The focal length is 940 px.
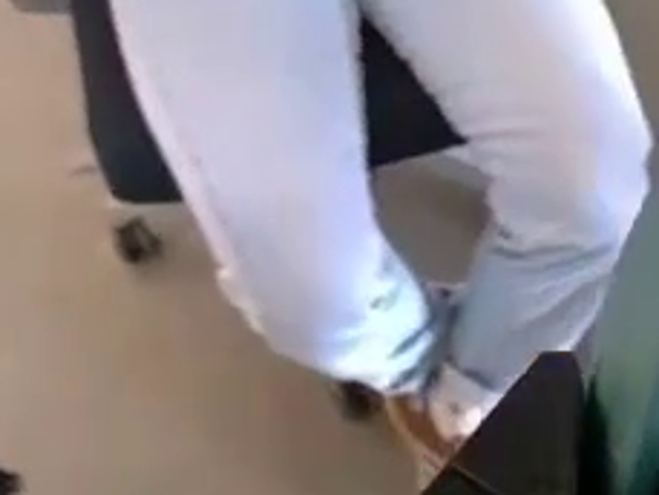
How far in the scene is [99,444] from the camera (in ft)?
4.37

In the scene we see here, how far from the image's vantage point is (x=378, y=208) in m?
1.44

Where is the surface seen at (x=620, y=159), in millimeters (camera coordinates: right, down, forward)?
(256, -78, 792)

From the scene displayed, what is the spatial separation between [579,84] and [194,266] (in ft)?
2.60

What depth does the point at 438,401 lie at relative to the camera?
1.10m

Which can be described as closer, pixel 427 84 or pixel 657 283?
pixel 657 283

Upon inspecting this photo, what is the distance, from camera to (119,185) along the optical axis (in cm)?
90.2

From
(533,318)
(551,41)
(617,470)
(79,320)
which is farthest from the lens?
(79,320)

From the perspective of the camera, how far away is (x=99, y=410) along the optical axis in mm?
1358

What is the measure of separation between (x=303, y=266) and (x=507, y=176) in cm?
19.7

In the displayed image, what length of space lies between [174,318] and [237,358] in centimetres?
11.6

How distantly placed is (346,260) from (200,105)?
17.5 cm

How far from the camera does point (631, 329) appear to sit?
3.51 inches

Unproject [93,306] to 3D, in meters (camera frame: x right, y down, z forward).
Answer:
(-0.326, 0.084, 1.436)

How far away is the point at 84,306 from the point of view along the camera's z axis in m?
1.44

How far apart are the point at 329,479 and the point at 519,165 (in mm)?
605

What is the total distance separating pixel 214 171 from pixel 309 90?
104 millimetres

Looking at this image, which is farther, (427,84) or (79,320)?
(79,320)

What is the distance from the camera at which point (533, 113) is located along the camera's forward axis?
2.620 ft

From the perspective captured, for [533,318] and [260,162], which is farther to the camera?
[533,318]

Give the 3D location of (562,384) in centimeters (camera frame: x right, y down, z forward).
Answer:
(2.4, 1.4, 9.2)

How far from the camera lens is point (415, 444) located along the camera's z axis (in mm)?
1226

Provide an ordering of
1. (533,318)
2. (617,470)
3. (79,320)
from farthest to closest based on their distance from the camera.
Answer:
(79,320)
(533,318)
(617,470)
